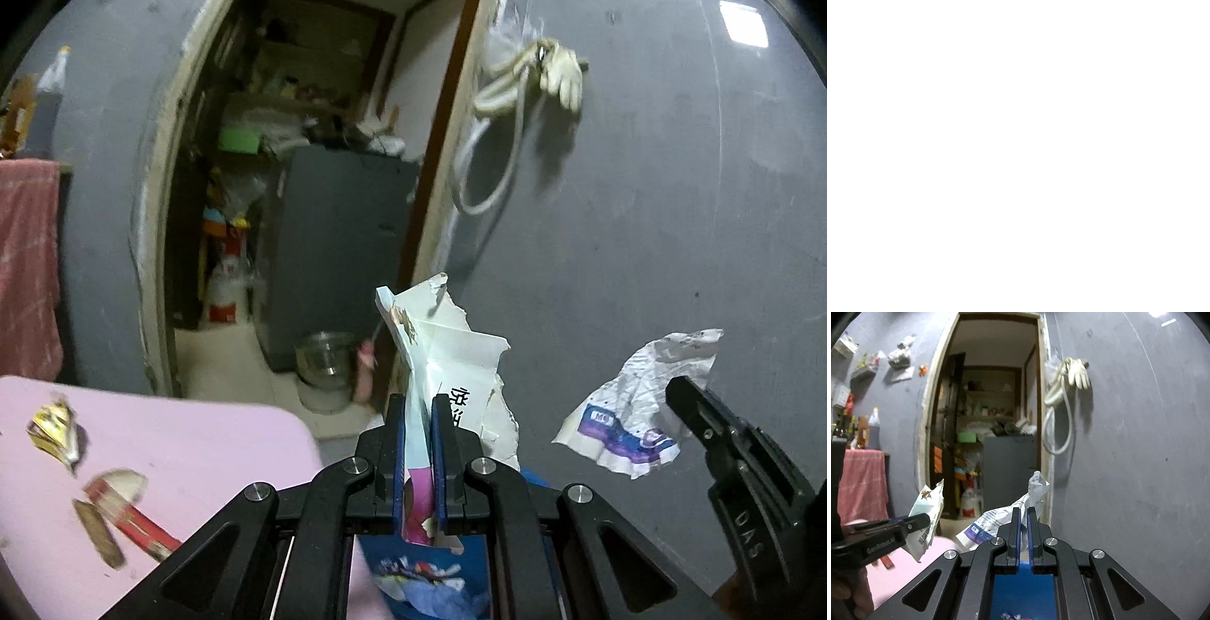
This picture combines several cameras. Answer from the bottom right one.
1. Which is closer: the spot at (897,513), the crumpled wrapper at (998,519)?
the crumpled wrapper at (998,519)
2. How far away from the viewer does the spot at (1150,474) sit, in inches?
13.3 in
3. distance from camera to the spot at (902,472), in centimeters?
66.5 cm
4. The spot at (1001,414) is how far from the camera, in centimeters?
206.8 cm
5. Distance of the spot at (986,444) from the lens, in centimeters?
113.2 cm
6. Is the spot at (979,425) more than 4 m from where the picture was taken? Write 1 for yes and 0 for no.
0
